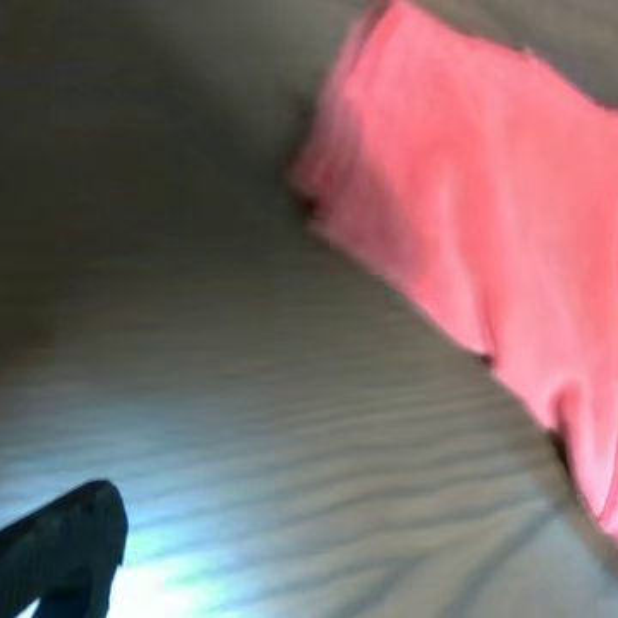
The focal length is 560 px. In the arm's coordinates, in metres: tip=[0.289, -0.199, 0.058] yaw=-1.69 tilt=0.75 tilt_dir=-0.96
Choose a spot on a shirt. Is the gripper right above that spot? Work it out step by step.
Shirt: at (574, 258)
Going straight down, the gripper lands at: (242, 436)
Gap right in the image: about 0.136 m
Gap up in the image: about 0.058 m
Image right, in the arm's axes = (cos(yaw), sin(yaw)) = (cos(-1.69), sin(-1.69)) = (-0.119, -0.993)
Image up, in the arm's axes = (-sin(yaw), cos(yaw)) = (0.993, -0.119)
Move = gap right * image right + gap up * image up = 0.136 * (-0.119, -0.993) + 0.058 * (0.993, -0.119) = (0.041, -0.142) m
New position = tip + move = (0.289, -0.199) + (0.041, -0.142) = (0.330, -0.341) m
Distance to move = sqrt(0.041^2 + (-0.142)^2) = 0.148 m
Lined up (within 0.02 m)? 0.148 >= 0.02, so no
